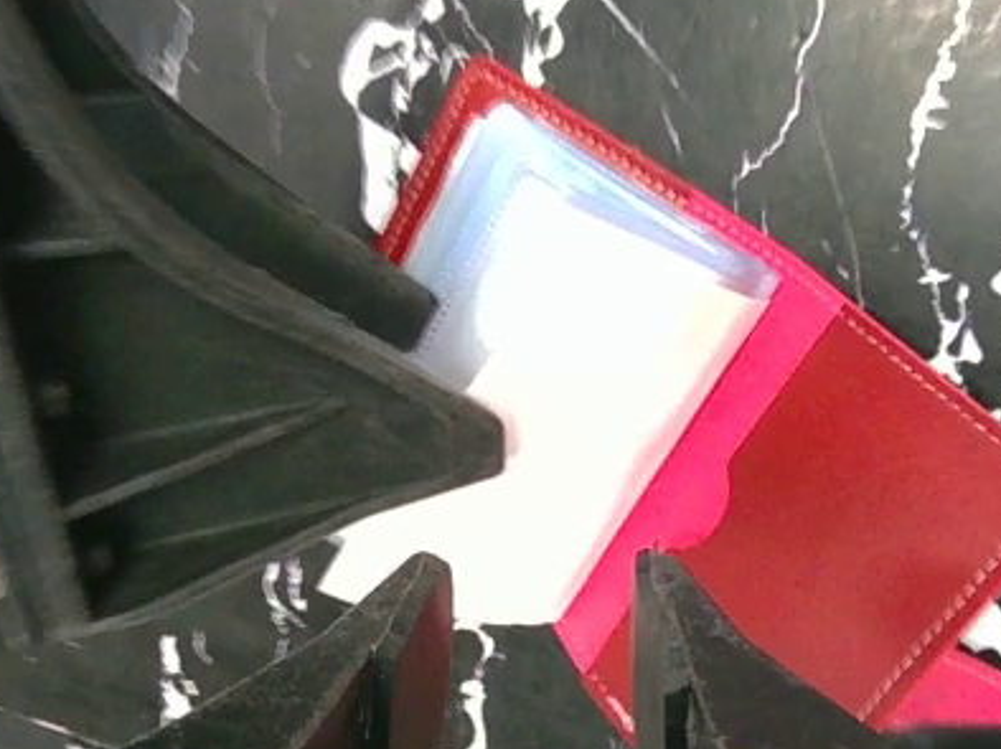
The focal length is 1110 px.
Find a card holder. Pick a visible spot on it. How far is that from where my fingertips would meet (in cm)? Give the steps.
Where the fingertips would meet: pixel (535, 576), depth ≈ 14.9 cm
Card holder: pixel (849, 498), depth ≈ 22.1 cm
Forward = object depth − fingertip depth = 22.1 − 14.9 = 7.2 cm
Right of the fingertips ≈ 5.9 cm
Down from the fingertips ≈ -0.7 cm
Straight-line distance = √(forward² + right² + down²) = √(7.2² + 5.9² + (-0.7)²) = 9.3 cm
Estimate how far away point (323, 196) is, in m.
0.267
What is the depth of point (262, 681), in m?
0.098
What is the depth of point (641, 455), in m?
0.226
